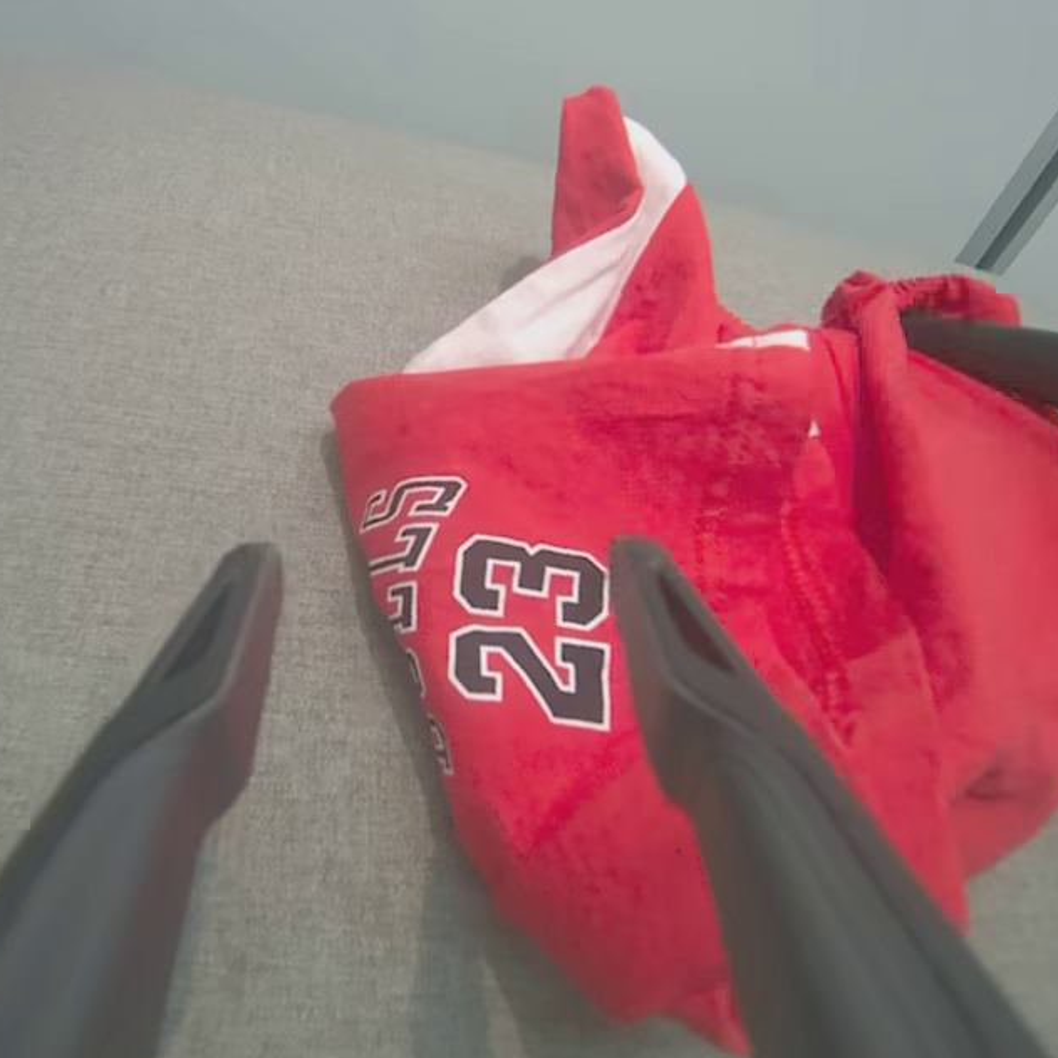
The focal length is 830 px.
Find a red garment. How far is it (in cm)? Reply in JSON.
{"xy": [1037, 570], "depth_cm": 18.2}
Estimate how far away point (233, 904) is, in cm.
13.8
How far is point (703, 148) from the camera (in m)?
0.714
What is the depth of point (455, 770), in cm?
14.5
